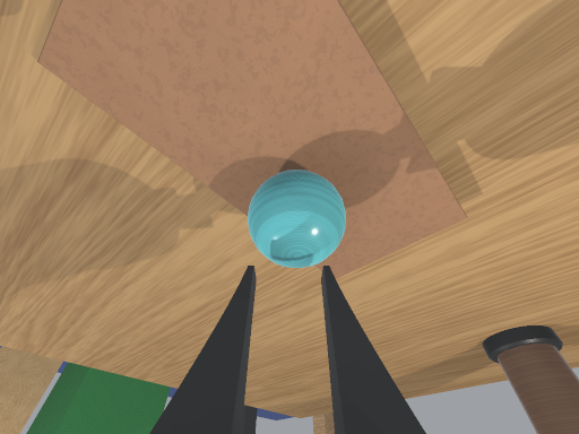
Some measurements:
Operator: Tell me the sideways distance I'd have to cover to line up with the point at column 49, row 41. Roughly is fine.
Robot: 11 centimetres left.
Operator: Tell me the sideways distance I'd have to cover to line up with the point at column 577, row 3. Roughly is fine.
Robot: 14 centimetres right.
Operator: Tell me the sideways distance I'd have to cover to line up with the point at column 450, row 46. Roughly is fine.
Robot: 8 centimetres right.
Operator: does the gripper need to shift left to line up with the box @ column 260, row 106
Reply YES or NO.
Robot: YES.
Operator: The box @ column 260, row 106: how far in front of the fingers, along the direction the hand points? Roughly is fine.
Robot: 6 centimetres.
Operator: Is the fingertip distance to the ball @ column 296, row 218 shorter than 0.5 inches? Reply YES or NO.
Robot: NO.
